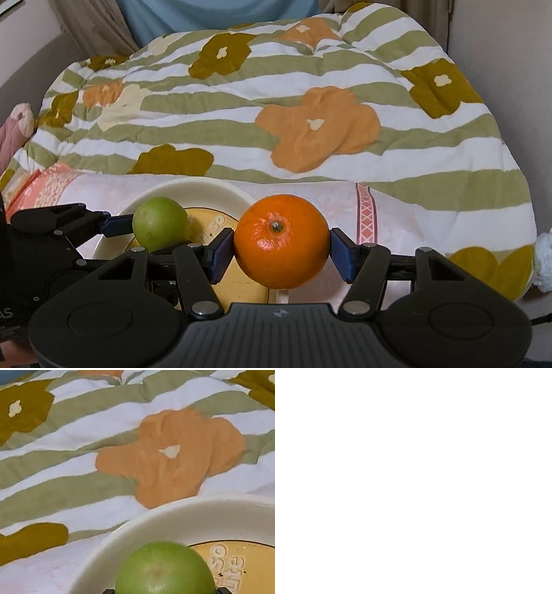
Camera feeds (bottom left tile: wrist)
Between the plate seen at (250, 511) and the green apple seen at (165, 590), the one that comes first in depth is the green apple.
From the lens, the spot at (94, 535) is about 44.8cm away.
Relative to the camera, the spot at (173, 456) sits at a depth of 53.7cm.
The plate seen at (250, 511) lies at a distance from the green apple seen at (165, 590) of about 8.7cm.
Between the spot at (268, 463) and the spot at (154, 424), the one that comes first in depth is the spot at (268, 463).
Going straight from the spot at (274, 536) to the spot at (154, 424) covers 47.3cm.
The z-distance from the camera to the spot at (153, 416) is 62.9cm.
